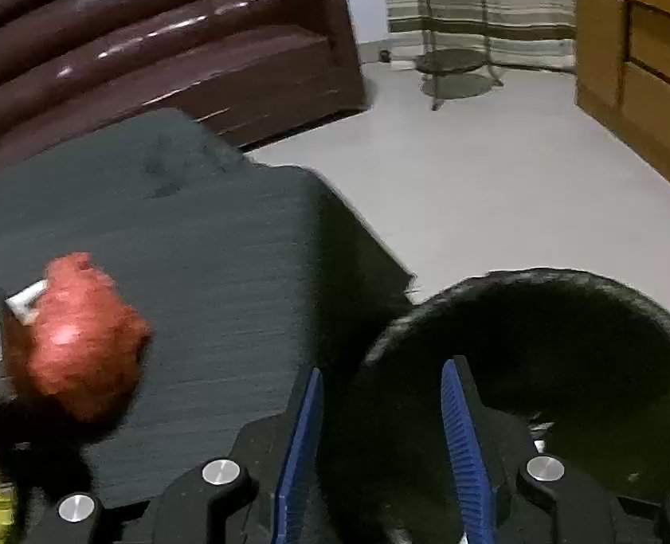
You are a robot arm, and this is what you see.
So which is further, the spot at (352,229) or the spot at (182,33)?
Answer: The spot at (182,33)
Give the pixel coordinates of a dark table. If it isn't there, say "unknown".
Answer: (213,264)
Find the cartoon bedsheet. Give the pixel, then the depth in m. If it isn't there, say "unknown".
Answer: unknown
The spot at (167,262) is it farther from camera than the spot at (473,236)?
Answer: Nope
